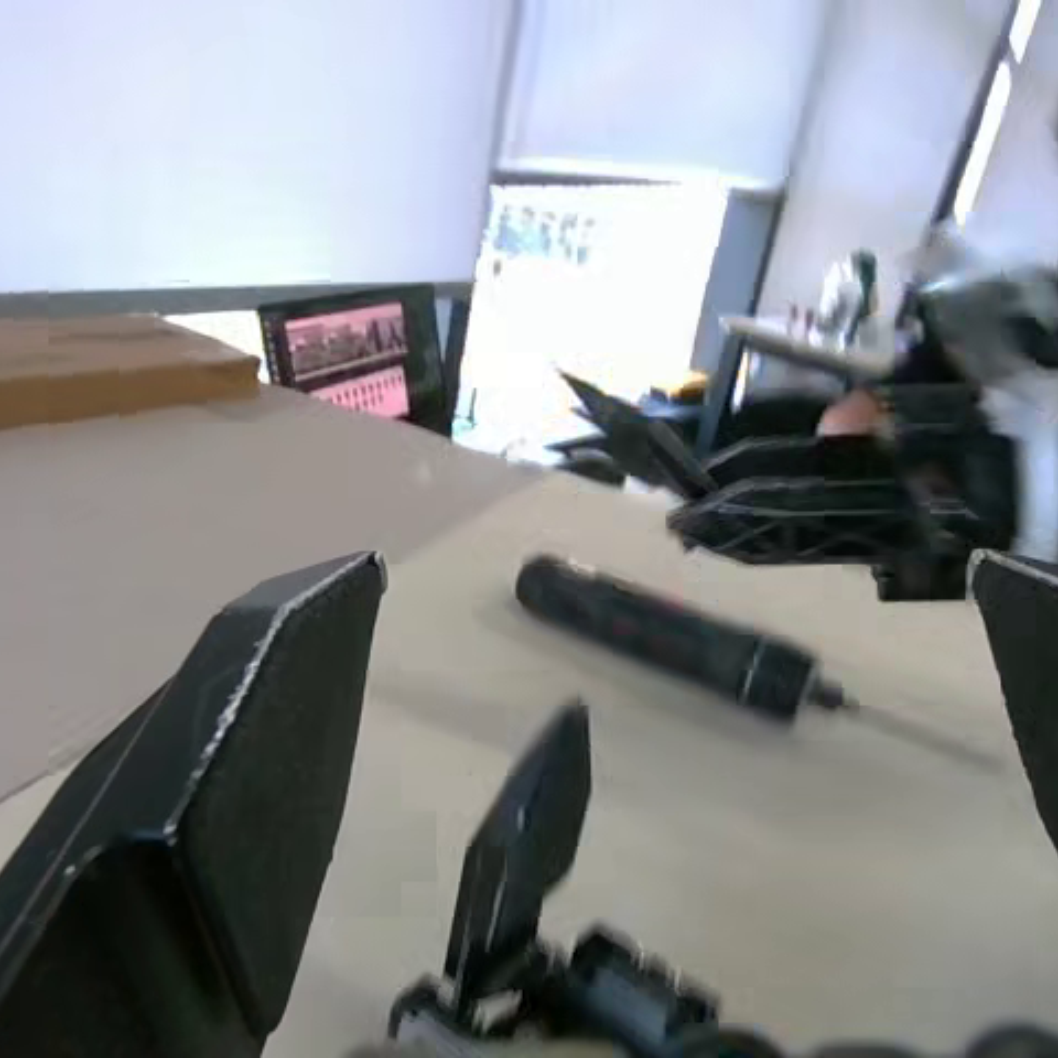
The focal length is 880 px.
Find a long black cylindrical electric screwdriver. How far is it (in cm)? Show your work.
Location: (668, 635)
Endpoints: (518, 575), (843, 705)
Apparent size = √((843 - 518)² + (705 - 575)²) = 350 px
Physical size ≈ 19.0 cm
Distance = focal length · physical size / apparent size = 880 · 19.0 / 350 = 47.8 cm
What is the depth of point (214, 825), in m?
0.06
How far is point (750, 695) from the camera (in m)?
0.42
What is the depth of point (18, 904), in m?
0.06
